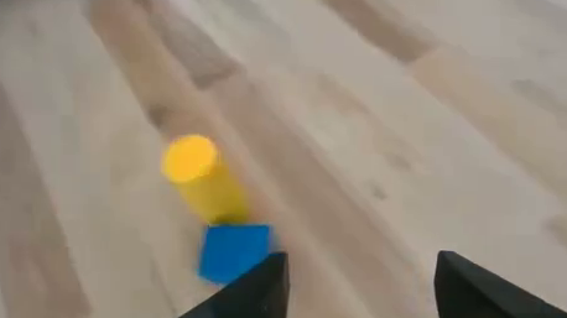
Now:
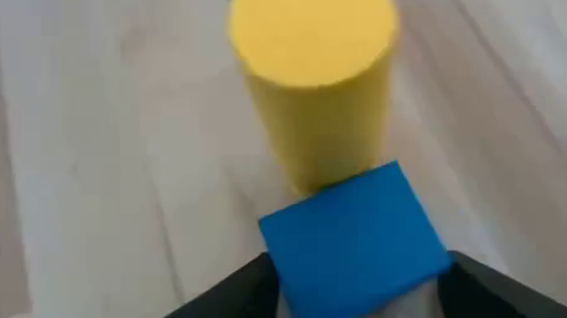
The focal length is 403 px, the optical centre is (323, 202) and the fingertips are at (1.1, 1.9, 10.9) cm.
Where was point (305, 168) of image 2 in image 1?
[211, 212]
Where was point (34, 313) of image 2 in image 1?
[94, 314]
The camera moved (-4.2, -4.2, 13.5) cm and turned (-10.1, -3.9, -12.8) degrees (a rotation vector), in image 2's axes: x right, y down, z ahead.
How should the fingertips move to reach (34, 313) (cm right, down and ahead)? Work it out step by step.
In image 1: (94, 314)
Lens distortion: small
With the camera's turn undone = (94, 314) rotated by (10.1, 3.9, 12.8) degrees = (123, 191)
Shift in y = 191 − 313 = -122 px
Pixels from centre = 191 − 202 = -11 px
Depth = (focal length × move down − pixels from centre × move ahead) / shift = (403 × (-4.2) − (-11) × 13.5) / (-122) = (-1692.6 − (-148.5)) / (-122) = -1544.1 / (-122) = 12.7 cm
Right of the camera ≈ -9.3 cm
Down from the camera ≈ 3.5 cm
Offset = (right, down, depth) − fingertips = (-9.3, 3.5, 12.7) − (1.1, 1.9, 10.9) = (-10.4, 1.6, 1.8) cm
Between the fingers? no
